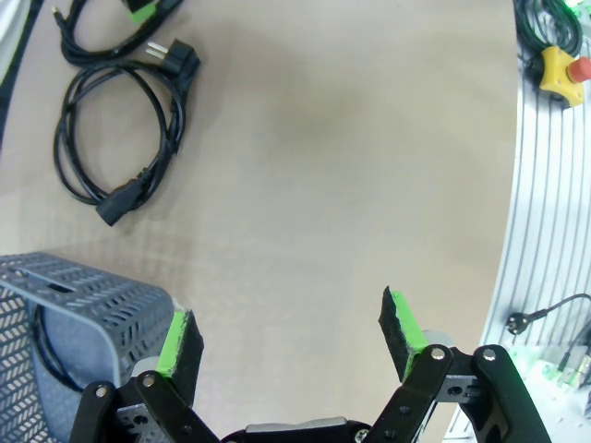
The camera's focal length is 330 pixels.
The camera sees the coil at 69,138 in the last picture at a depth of 28.6 cm.
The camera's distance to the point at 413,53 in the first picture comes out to 28.1 cm.
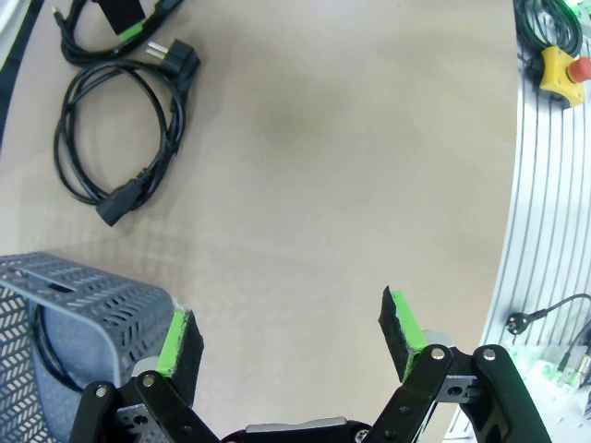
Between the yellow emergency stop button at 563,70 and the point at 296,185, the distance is 46.5 cm.
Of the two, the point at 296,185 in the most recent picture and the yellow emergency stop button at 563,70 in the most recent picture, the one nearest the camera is the point at 296,185 in the most recent picture.
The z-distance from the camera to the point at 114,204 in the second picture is 26.1 cm.
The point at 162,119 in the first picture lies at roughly 27.3 cm from the camera.
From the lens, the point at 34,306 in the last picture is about 30.6 cm away.
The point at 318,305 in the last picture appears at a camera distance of 30.1 cm.
